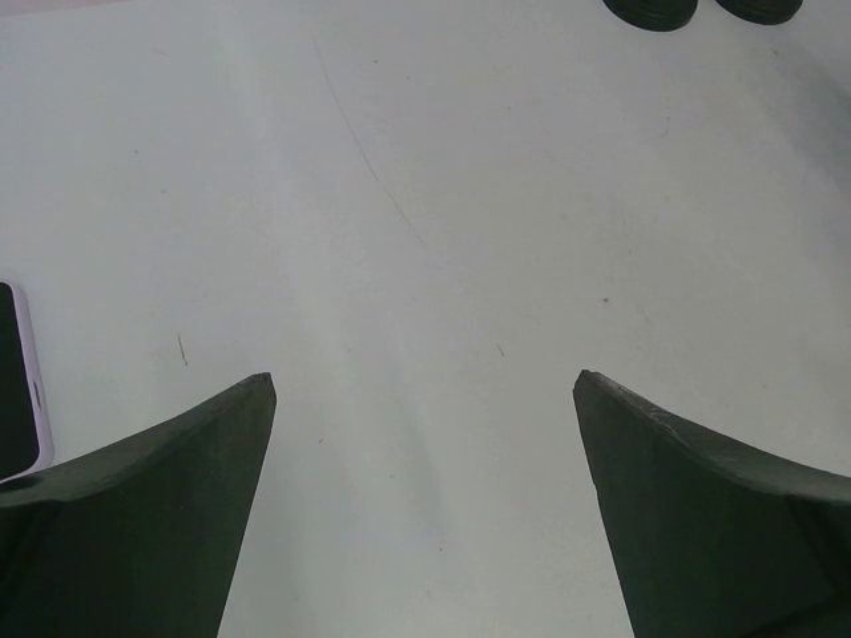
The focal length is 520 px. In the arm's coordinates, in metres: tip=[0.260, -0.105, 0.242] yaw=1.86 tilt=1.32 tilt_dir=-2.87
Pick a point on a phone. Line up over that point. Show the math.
Phone: pixel (24, 425)
Where the gripper would land: (396, 491)
Offset right in the picture ≈ -0.247 m
Offset up in the picture ≈ 0.036 m
Picture right, in the arm's axes = (cos(yaw), sin(yaw)) = (cos(1.86), sin(1.86)) = (-0.285, 0.958)
Picture up, in the arm's axes = (-sin(yaw), cos(yaw)) = (-0.958, -0.285)
Move = offset right · picture right + offset up · picture up = -0.247 · (-0.285, 0.958) + 0.036 · (-0.958, -0.285) = (0.036, -0.247) m
New position = tip + move = (0.260, -0.105) + (0.036, -0.247) = (0.296, -0.352) m
Length of the move = √(0.036² + (-0.247)²) = 0.250 m
Lined up to begin with (within 0.02 m)? 0.250 ≥ 0.02, so no
